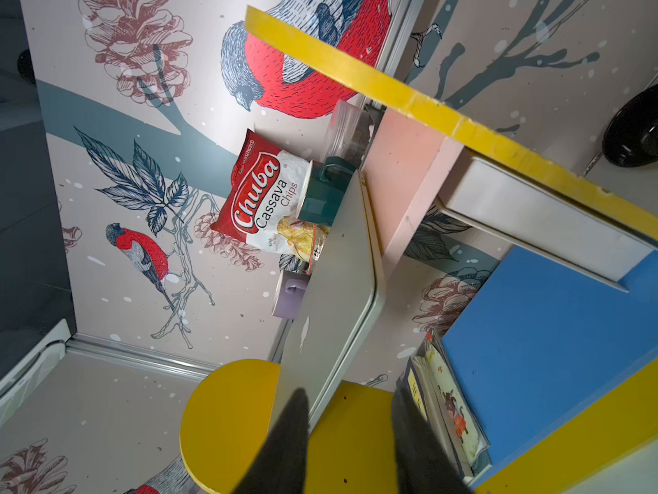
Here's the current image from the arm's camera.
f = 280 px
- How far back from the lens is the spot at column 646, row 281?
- 24.1 cm.
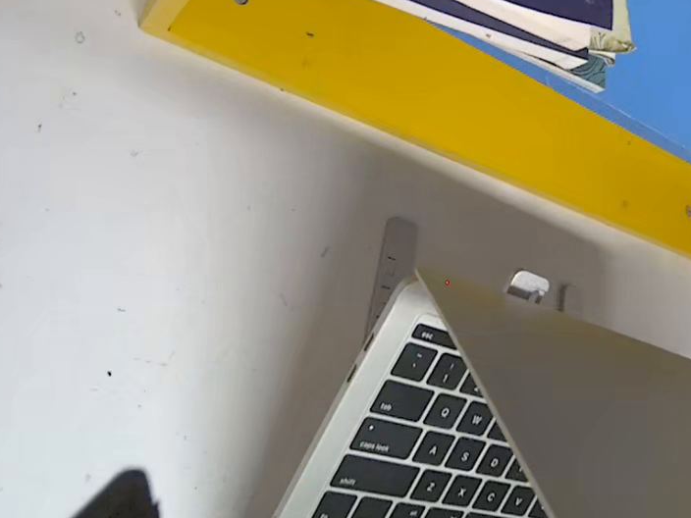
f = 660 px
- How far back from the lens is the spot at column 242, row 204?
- 38.3 cm.
